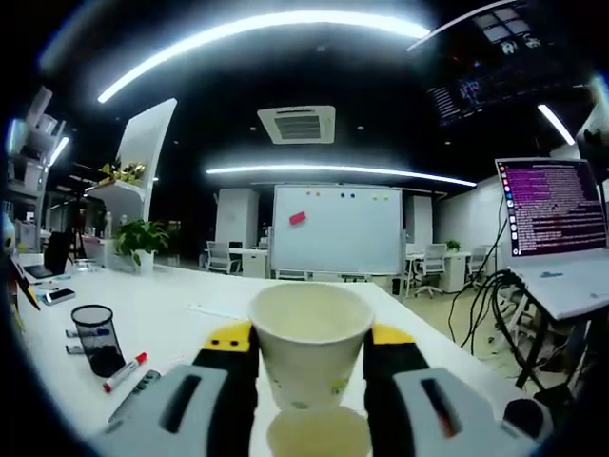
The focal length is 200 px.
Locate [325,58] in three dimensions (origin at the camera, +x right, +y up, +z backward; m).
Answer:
(0.122, 1.652, -1.422)

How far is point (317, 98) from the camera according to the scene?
2067 mm

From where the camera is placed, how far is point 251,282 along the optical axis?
1008mm

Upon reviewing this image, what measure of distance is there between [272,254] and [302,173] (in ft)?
12.515

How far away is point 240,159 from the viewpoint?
3.806 metres

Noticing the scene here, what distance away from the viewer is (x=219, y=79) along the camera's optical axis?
1.600m

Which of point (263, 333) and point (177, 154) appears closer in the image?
point (263, 333)

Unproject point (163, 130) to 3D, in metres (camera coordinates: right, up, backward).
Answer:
(-1.196, 0.781, -1.121)

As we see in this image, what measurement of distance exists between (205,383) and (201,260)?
5873 mm

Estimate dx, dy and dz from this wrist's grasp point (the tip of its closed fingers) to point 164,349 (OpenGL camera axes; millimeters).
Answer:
(-303, -181, -128)

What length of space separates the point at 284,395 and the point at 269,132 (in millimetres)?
3003

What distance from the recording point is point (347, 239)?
131.6cm

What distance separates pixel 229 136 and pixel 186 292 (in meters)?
2.986

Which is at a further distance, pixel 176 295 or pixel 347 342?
pixel 176 295

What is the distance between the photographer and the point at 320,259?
1.323 meters

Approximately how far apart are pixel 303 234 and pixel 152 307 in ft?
3.367

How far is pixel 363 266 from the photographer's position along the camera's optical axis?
1.292 m

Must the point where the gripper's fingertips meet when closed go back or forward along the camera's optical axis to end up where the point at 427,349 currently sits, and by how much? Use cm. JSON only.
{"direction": "forward", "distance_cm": 18.7}

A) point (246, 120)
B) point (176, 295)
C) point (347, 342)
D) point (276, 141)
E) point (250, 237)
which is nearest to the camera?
point (347, 342)

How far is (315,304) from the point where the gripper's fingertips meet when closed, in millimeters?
11

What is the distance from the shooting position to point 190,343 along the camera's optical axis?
314 millimetres

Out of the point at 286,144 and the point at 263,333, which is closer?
the point at 263,333

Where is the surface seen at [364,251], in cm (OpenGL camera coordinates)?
(34.2, -15.2, -129.8)

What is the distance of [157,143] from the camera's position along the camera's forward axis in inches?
42.97

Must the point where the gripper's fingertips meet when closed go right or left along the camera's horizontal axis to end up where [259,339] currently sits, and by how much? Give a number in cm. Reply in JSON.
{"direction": "left", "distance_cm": 3.9}

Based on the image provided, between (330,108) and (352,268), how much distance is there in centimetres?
185.2

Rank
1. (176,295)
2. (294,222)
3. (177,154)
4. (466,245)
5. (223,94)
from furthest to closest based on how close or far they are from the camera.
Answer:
(466,245) > (177,154) > (223,94) > (294,222) > (176,295)
